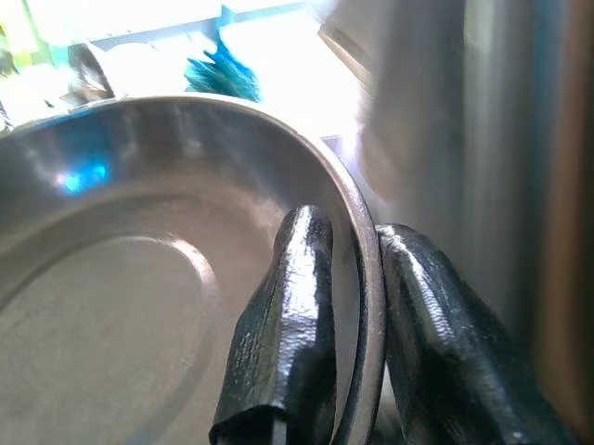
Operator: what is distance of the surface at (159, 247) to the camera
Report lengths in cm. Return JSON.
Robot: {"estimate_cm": 15.9}
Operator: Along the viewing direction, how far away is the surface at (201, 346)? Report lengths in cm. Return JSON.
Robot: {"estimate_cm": 12.4}
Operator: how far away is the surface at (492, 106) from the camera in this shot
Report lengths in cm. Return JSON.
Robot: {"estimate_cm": 15.4}
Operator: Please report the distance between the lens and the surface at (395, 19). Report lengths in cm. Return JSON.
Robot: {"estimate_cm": 22.7}
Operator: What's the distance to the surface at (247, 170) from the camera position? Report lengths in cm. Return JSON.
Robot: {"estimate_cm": 15.3}
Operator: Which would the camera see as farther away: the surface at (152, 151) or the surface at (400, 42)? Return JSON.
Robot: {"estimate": "surface at (400, 42)"}
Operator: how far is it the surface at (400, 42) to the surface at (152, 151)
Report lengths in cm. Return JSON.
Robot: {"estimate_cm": 16.4}
